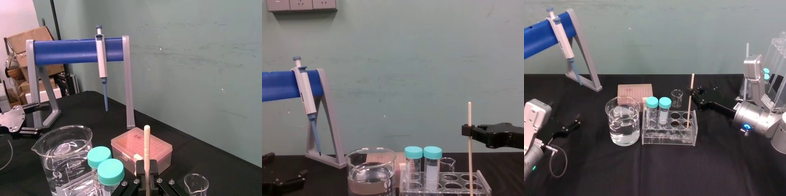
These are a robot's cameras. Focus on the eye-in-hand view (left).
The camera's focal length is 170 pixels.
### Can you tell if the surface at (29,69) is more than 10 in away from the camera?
yes

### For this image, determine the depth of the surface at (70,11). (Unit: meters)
1.510

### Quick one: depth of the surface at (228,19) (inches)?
23.0

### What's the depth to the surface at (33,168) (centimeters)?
40.4

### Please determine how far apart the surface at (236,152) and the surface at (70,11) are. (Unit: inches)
62.3

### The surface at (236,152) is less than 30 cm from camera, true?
no

